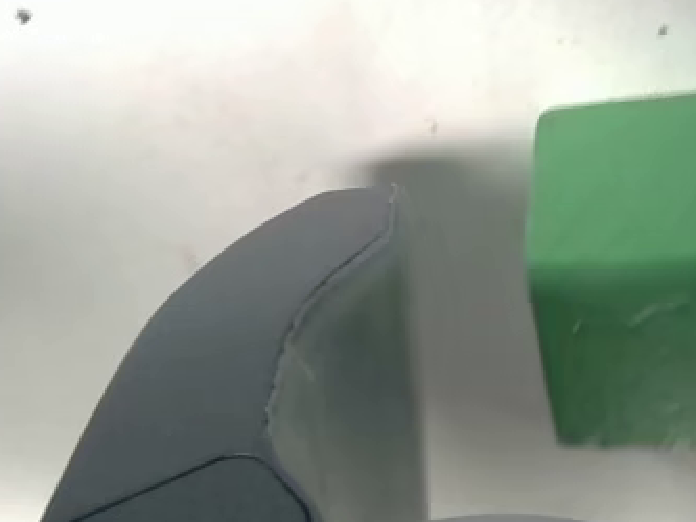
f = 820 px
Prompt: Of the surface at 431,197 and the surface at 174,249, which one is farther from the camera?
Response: The surface at 174,249, it's more distant.

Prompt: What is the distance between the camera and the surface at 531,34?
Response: Its depth is about 0.125 metres.

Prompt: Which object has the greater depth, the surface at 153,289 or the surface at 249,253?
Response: That would be the surface at 153,289.

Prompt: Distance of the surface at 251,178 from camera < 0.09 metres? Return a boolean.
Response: false

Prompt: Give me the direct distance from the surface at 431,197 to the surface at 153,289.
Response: I get 0.069 metres.

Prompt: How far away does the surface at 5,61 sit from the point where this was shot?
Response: I'd estimate 0.151 metres.

